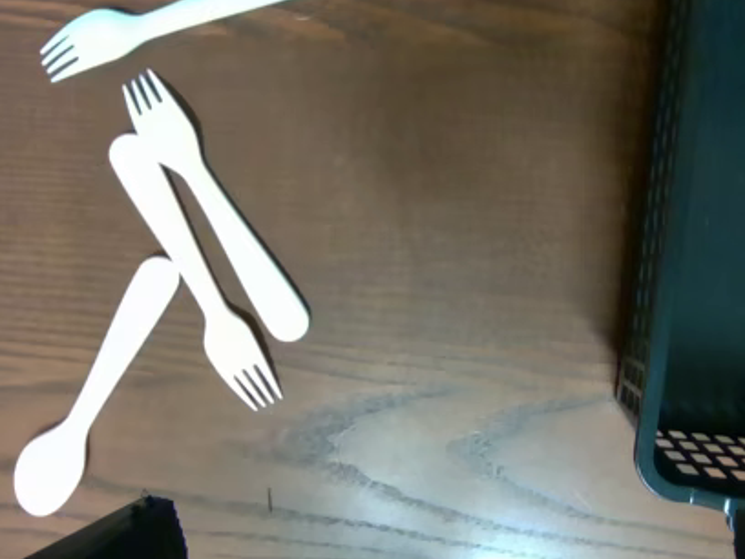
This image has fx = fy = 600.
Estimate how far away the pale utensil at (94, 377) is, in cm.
33.7
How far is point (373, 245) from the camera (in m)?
0.315
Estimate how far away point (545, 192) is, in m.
0.313
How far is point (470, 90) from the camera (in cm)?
30.9
